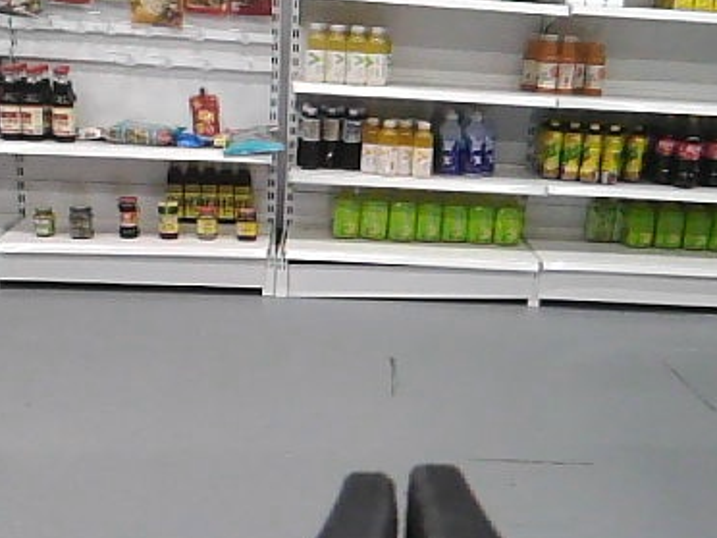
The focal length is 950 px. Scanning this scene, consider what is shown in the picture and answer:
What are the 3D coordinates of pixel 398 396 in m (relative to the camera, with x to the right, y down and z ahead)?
(0.104, 0.332, 2.467)

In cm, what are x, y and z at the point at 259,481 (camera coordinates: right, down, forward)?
(-20.7, 44.7, 201.1)

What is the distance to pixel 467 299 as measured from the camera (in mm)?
3266

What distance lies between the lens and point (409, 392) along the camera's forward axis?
2499 millimetres

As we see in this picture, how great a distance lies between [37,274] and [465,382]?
146.8 cm

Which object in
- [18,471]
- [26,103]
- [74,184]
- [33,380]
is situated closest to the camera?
[18,471]

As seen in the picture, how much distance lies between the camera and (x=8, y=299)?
3029mm

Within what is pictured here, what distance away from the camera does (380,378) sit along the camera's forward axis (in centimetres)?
257.7

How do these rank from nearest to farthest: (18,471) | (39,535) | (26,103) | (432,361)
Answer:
(39,535), (18,471), (432,361), (26,103)

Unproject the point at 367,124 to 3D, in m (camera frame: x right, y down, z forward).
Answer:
(0.032, -0.482, 3.201)

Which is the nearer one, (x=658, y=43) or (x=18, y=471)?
(x=18, y=471)

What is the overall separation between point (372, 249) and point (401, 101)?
52.5 cm

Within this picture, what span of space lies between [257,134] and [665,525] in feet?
6.592

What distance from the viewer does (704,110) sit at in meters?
3.210

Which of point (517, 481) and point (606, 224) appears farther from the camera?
point (606, 224)

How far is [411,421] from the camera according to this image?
2327mm

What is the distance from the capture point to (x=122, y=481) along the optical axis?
6.510ft

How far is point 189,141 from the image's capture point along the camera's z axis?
125.36 inches

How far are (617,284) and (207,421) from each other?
5.337ft

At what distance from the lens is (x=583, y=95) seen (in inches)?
128.69

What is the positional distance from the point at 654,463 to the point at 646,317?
111.2 cm

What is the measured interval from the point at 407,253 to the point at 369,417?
1.023m

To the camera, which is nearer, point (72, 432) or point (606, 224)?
point (72, 432)
